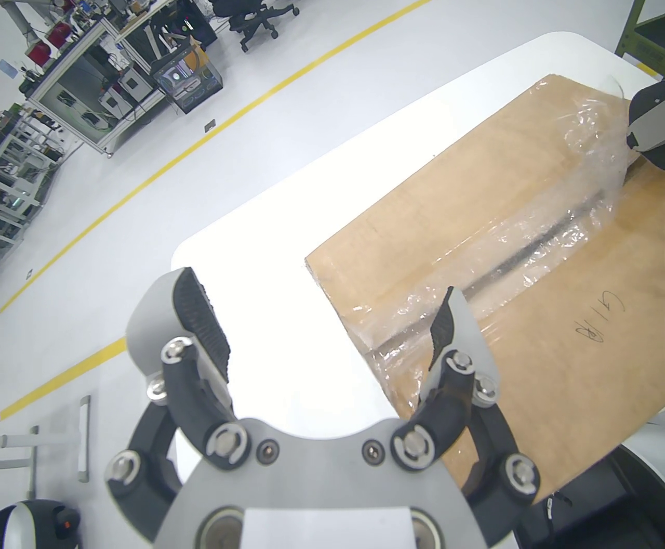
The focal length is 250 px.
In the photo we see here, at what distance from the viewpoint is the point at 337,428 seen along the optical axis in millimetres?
335

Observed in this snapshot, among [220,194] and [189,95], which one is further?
[189,95]

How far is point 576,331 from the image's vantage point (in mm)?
149

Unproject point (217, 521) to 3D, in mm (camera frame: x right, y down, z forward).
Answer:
(-24, 57, 53)

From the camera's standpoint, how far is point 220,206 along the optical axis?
1.57 metres

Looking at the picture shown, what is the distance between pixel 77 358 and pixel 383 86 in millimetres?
2652

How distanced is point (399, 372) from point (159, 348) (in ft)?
0.50

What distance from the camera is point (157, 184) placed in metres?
1.98

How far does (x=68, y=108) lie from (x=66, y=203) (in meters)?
1.05

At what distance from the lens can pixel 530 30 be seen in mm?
1183

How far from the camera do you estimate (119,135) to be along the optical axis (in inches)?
107.97

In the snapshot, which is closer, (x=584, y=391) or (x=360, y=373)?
(x=584, y=391)

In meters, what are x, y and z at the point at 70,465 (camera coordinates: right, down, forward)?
(-1.449, 1.090, 1.263)

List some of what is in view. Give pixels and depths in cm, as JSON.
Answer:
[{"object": "table", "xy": [291, 219], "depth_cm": 50.1}]

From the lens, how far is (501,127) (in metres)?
0.22

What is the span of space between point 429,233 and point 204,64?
2800 mm

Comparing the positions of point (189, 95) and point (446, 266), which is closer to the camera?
point (446, 266)

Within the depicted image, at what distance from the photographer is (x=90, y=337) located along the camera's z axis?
161.4 centimetres
